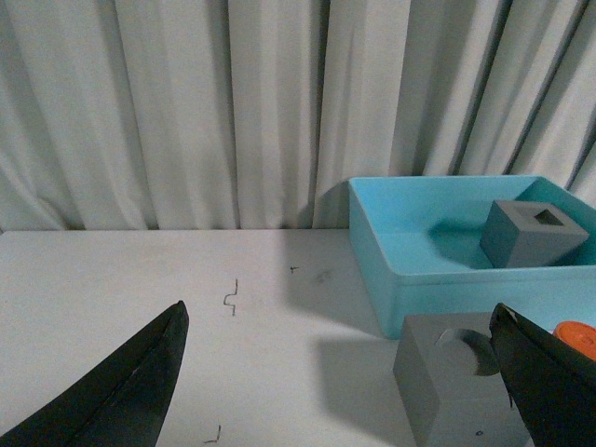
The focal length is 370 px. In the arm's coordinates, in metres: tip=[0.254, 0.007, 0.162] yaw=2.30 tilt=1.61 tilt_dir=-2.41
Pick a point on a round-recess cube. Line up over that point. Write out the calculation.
Round-recess cube: pixel (448, 382)
Spot straight below the gripper: below the image
Gap right in the image ≈ 0.113 m
Gap up in the image ≈ 0.116 m
Image right, in the arm's axes = (cos(yaw), sin(yaw)) = (cos(2.30), sin(2.30)) = (-0.666, 0.746)
Image up, in the arm's axes = (-sin(yaw), cos(yaw)) = (-0.746, -0.666)
Move = gap right · image right + gap up · image up = 0.113 · (-0.666, 0.746) + 0.116 · (-0.746, -0.666) = (-0.162, 0.007) m
New position = tip + move = (0.254, 0.007) + (-0.162, 0.007) = (0.092, 0.014) m
Distance to move = √((-0.162)² + 0.007²) = 0.162 m
Lined up to begin with (within 0.02 m)? 0.162 ≥ 0.02, so no
